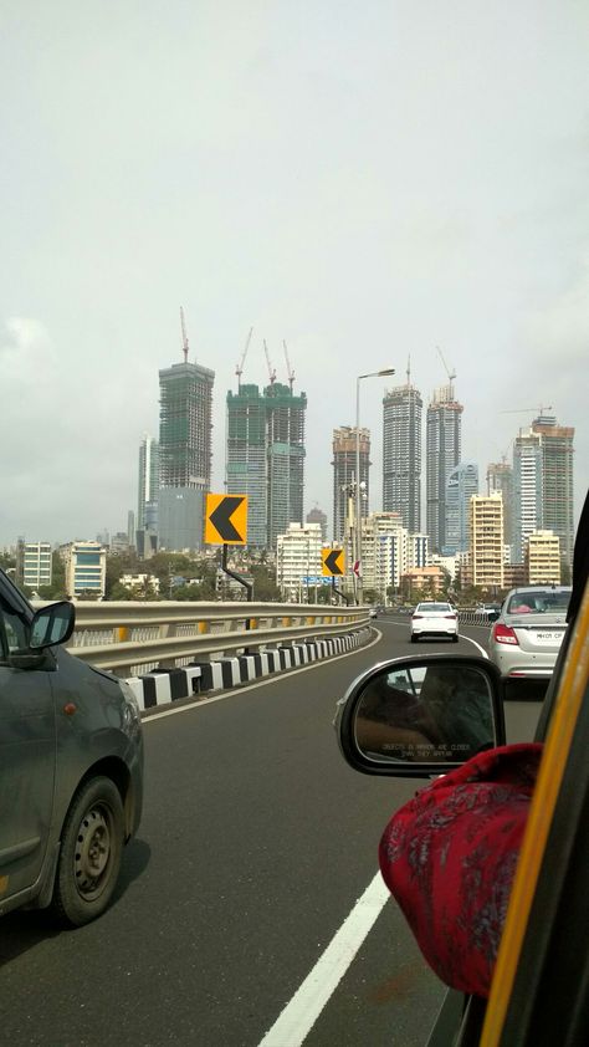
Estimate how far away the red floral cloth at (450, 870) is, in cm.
105.7
